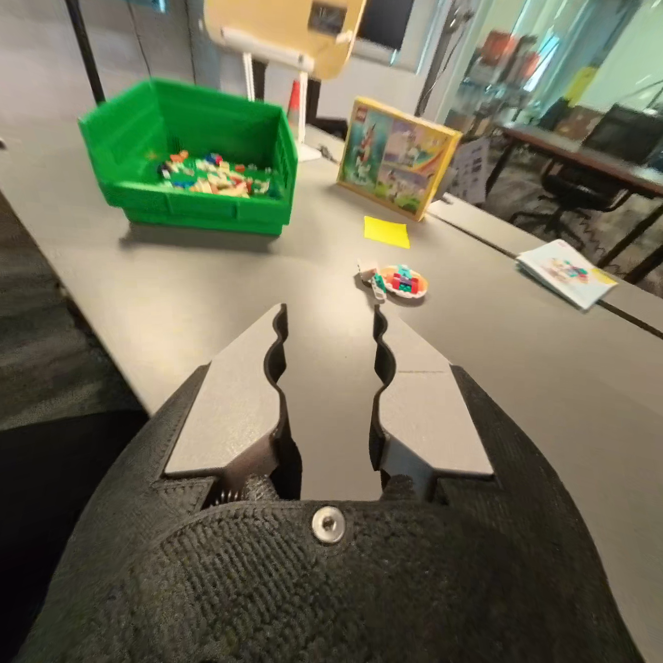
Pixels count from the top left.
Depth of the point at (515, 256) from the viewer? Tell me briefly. From the lens, the point at (515, 256) is about 52.4 cm away.
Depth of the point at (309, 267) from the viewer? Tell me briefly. From the lens, the point at (309, 267) is about 35.9 cm away.
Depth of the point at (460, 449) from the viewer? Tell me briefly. From the lens, the point at (460, 449) is about 6.7 cm away.
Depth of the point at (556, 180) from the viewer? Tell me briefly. From the lens, the point at (556, 180) is about 228.2 cm away.
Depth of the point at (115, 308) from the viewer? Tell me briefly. From the lens, the point at (115, 308) is about 25.2 cm away.
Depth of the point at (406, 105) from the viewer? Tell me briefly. From the lens, the point at (406, 105) is about 438.8 cm away.
